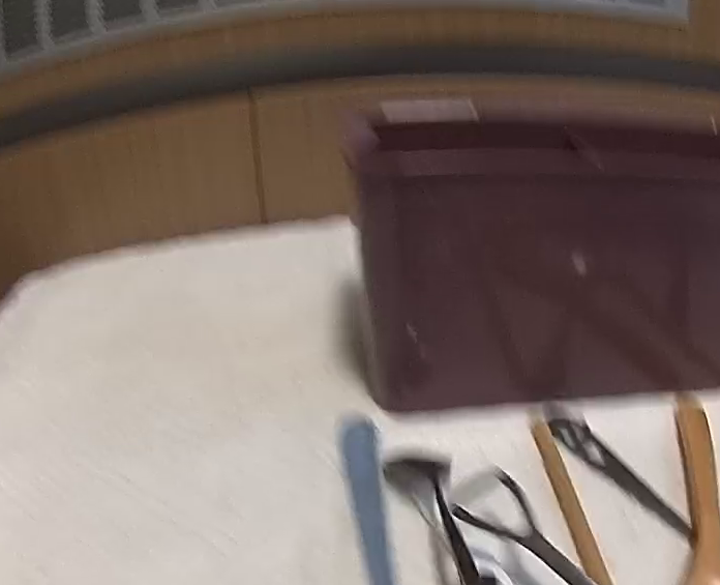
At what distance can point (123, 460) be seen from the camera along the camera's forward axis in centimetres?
24.4

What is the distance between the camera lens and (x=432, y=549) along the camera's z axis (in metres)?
0.191

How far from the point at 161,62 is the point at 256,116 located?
76 millimetres

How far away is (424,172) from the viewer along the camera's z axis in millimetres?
202

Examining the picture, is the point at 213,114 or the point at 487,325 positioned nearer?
the point at 487,325

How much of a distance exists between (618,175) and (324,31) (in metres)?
0.252

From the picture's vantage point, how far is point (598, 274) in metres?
0.220

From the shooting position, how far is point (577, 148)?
0.269 m

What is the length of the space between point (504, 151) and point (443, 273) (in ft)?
0.272

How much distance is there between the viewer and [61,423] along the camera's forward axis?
269 mm

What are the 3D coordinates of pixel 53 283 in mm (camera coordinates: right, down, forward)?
(-210, -18, 402)

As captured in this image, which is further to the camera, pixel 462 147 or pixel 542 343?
pixel 462 147

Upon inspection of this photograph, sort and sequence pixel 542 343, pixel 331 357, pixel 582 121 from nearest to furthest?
1. pixel 542 343
2. pixel 582 121
3. pixel 331 357

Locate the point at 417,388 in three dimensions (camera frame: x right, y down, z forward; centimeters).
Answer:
(2.2, 3.7, 24.4)

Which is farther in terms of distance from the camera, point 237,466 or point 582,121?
point 582,121

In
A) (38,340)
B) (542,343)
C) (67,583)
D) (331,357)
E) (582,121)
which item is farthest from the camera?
(38,340)

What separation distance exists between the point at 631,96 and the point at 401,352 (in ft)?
0.960

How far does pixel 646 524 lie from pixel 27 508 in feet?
0.783

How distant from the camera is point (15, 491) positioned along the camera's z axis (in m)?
0.233

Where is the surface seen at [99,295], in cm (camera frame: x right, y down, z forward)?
(-16.3, -0.6, 37.6)

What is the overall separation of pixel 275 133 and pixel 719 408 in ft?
1.041

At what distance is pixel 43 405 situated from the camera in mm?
283

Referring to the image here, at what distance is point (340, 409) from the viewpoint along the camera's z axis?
260 millimetres
